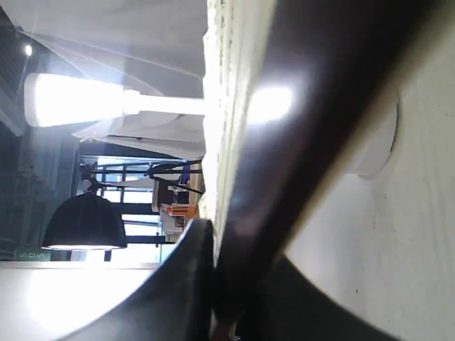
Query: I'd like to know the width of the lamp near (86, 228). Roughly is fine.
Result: about 0.7 m
